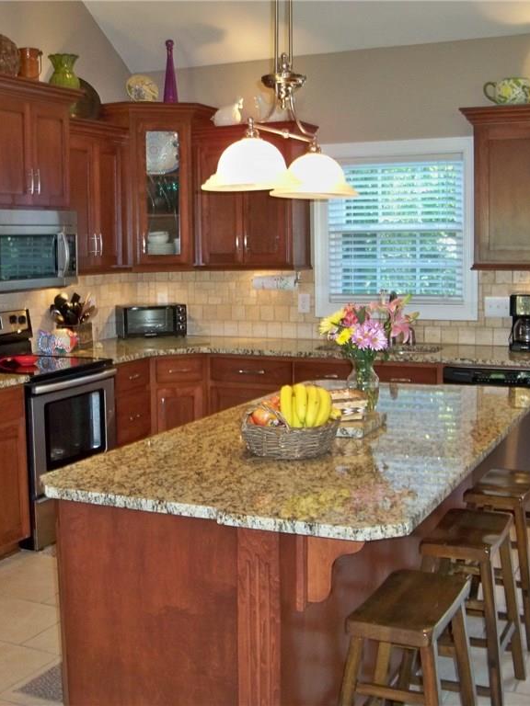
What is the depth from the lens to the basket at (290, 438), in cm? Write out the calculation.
Opposite edges: (240, 434), (335, 439)
True size across the line of sight ≈ 29.6 cm
Size in pixels = √((335 - 240)² + (439 - 434)²) = 95 px
Focal length ≈ 950 px
Depth = focal length · true size / size in pixels = 950 · 29.6 / 95 = 296.0 cm
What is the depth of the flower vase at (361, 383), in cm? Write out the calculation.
Opposite edges: (368, 357), (368, 410)
True size across the line of sight ≈ 19.9 cm
Size in pixels = 410 - 357 = 53 px
Depth = focal length · true size / size in pixels = 950 · 19.9 / 53 = 356.7 cm
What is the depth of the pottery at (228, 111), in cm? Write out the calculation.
Opposite edges: (212, 120), (243, 105)
True size across the line of sight ≈ 23.1 cm
Size in pixels = √((243 - 212)² + (120 - 105)²) = 34 px
Depth = focal length · true size / size in pixels = 950 · 23.1 / 34 = 645.4 cm
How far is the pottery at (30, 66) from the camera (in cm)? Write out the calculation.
Opposite edges: (30, 47), (30, 80)
True size across the line of sight ≈ 18.9 cm
Size in pixels = 80 - 47 = 33 px
Depth = focal length · true size / size in pixels = 950 · 18.9 / 33 = 544.1 cm
